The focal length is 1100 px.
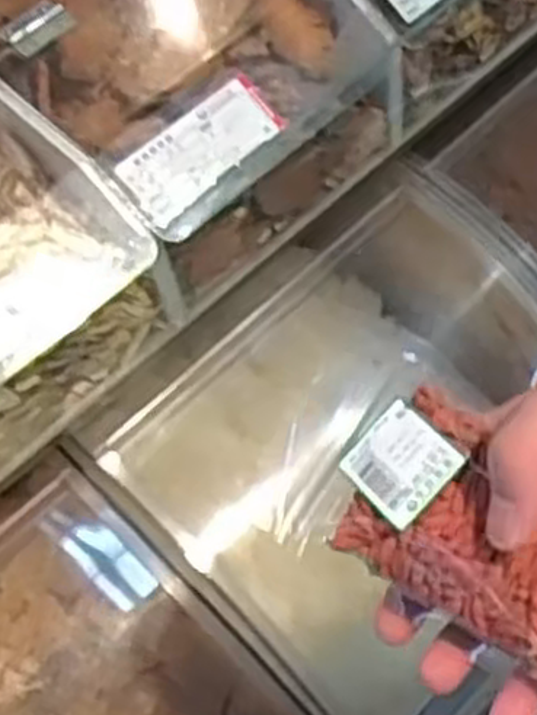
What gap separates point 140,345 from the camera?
68.6 cm

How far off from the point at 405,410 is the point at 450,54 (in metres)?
0.444

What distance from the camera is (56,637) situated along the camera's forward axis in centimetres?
71.2

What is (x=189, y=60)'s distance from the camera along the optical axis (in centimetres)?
70.6

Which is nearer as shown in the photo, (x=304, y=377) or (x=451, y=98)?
(x=451, y=98)

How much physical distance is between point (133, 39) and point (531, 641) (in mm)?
489

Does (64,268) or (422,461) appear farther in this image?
(64,268)

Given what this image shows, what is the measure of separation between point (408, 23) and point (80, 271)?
0.251 meters

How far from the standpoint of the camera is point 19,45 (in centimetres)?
67.2

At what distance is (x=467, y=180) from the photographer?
0.952m

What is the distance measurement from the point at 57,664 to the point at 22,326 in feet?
0.765

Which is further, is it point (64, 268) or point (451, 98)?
point (451, 98)

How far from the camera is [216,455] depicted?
3.049ft

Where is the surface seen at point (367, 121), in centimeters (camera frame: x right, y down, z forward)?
(6.5, -15.4, 71.5)

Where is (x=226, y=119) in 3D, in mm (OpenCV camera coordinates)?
(-24, -138, 643)

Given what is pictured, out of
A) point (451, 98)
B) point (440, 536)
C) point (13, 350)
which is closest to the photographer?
point (440, 536)

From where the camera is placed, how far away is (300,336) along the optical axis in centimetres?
91.7

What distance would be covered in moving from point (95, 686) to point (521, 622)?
1.501ft

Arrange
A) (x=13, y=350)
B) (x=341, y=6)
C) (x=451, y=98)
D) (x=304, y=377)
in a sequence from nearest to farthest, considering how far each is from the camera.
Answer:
1. (x=13, y=350)
2. (x=341, y=6)
3. (x=451, y=98)
4. (x=304, y=377)

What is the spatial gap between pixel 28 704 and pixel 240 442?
285 millimetres

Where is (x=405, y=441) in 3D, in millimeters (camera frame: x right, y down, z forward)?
(47, 28, 374)

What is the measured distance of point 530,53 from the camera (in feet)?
2.713

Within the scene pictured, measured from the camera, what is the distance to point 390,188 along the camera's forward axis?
2.572 feet
